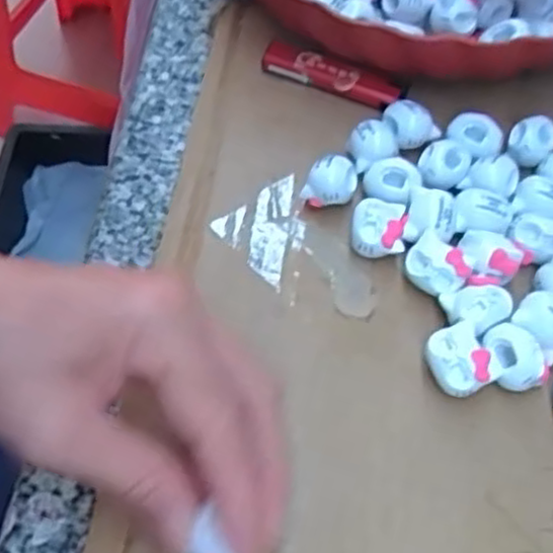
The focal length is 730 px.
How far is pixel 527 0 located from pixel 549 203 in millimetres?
109

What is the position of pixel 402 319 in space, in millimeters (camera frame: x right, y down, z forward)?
(52, 17, 308)

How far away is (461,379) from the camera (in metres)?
0.28

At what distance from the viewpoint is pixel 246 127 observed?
36.5 centimetres

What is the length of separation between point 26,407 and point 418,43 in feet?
0.76

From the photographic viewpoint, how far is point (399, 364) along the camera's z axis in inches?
11.62

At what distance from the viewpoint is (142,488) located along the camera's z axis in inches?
8.62

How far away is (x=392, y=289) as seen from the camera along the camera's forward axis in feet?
1.03

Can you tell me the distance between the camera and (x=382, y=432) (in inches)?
10.96

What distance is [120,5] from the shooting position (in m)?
0.97

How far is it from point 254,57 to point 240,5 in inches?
1.73

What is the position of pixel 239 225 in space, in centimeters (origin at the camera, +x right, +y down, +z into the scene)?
(-1.7, -2.3, 32.8)

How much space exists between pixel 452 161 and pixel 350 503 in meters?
0.16

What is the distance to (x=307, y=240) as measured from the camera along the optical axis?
0.33 metres

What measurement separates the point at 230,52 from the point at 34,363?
0.24 m

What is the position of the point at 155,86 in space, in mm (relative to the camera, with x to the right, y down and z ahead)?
(-64, -101, 381)

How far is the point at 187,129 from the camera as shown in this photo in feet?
1.20
